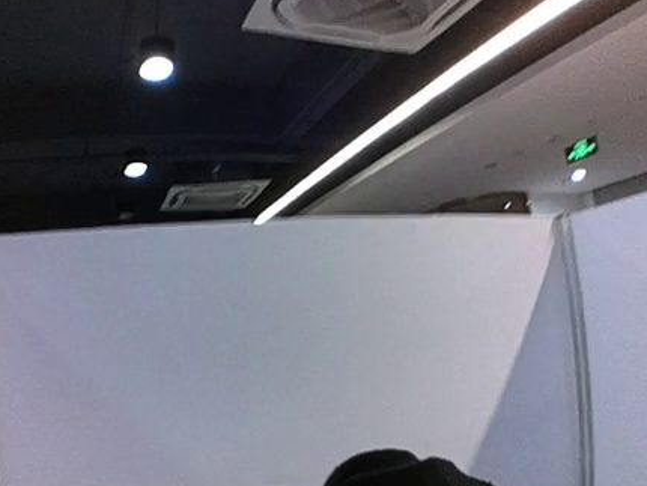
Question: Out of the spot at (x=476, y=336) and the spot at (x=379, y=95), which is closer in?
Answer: spot at (x=476, y=336)

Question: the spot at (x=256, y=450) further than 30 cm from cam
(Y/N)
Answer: Y

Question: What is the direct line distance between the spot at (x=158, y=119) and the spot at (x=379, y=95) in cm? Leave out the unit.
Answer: 141.4

